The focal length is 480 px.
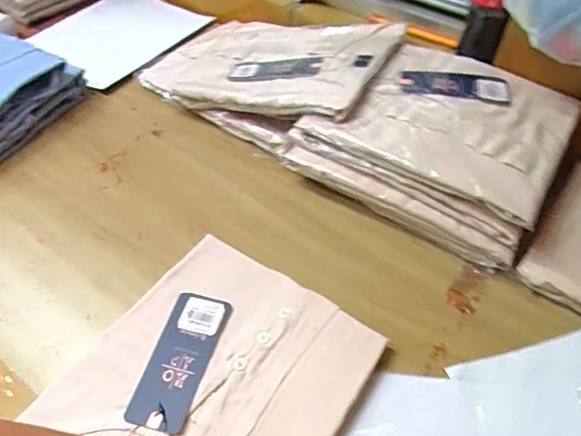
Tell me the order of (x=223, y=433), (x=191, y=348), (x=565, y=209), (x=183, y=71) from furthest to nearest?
1. (x=183, y=71)
2. (x=565, y=209)
3. (x=191, y=348)
4. (x=223, y=433)

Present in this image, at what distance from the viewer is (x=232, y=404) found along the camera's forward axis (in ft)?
1.25

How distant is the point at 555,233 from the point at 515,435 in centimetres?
21.7

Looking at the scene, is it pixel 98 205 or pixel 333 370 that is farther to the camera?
pixel 98 205

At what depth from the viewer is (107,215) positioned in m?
0.54

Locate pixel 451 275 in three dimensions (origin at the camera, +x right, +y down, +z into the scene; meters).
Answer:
(0.165, 0.059, 0.491)

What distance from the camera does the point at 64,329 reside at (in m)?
0.44

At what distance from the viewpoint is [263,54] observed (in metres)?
0.64

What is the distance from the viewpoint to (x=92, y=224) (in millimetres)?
527

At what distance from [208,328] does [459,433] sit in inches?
8.86

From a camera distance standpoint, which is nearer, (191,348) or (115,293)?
(191,348)

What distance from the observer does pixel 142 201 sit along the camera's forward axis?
551 mm

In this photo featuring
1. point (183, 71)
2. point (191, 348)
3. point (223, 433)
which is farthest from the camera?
point (183, 71)

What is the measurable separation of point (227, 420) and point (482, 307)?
264 millimetres

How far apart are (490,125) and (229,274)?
1.033ft

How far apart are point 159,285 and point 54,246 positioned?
142mm

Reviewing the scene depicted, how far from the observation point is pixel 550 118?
0.52 meters

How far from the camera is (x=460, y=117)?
51.4 cm

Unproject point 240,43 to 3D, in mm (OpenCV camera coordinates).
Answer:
(-70, -243, 667)

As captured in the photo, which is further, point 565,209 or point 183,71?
point 183,71

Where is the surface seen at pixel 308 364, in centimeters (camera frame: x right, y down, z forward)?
(1.5, 12.3, 40.4)

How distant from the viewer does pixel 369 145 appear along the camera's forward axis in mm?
500

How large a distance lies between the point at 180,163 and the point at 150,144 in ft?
0.17
